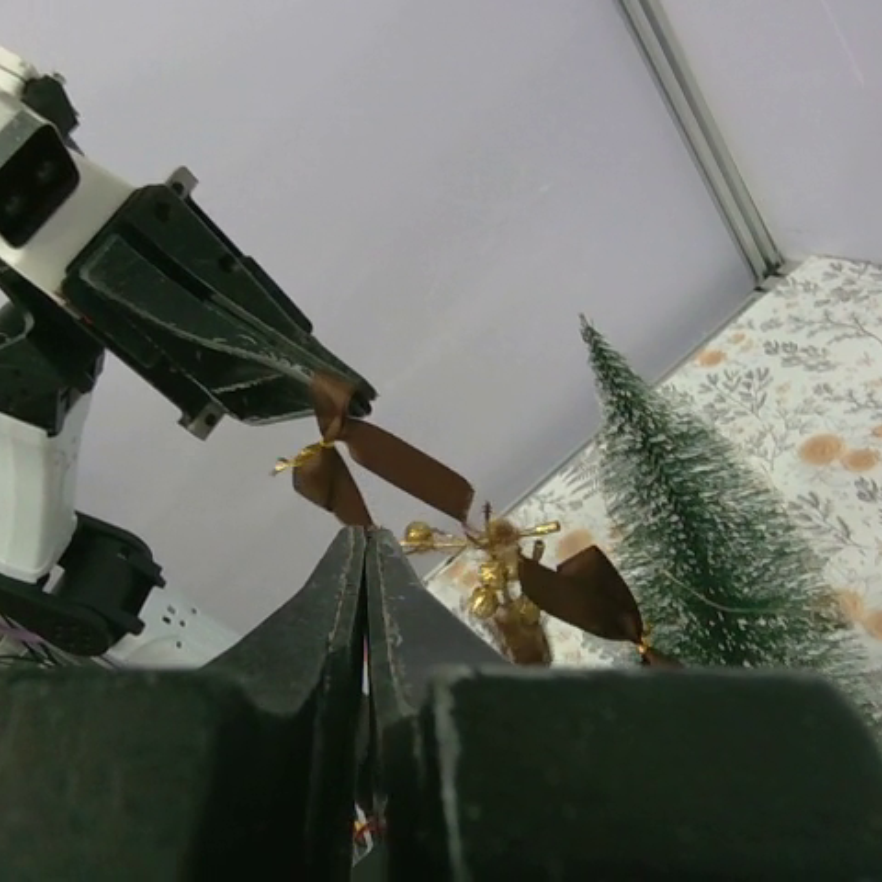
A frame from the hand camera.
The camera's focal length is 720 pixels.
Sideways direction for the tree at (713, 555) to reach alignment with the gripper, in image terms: left.
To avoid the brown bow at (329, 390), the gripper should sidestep right.
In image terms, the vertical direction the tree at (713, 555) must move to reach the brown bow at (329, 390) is up.
